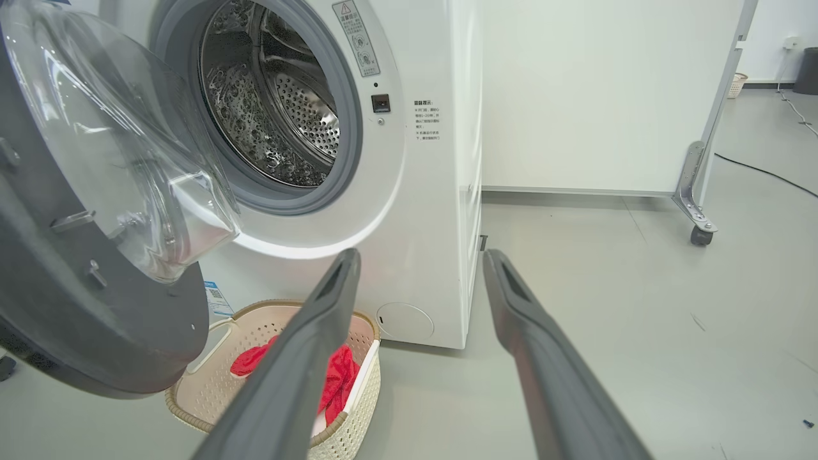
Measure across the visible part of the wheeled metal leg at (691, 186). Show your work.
Real size ≈ 25.2 cm
Edge pixels: (687, 153), (699, 245)
Size in the image = √((699 − 687)² + (245 − 153)²) = 93 px
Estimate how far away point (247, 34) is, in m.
0.71
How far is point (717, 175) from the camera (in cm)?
112.8
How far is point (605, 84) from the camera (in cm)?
78.8
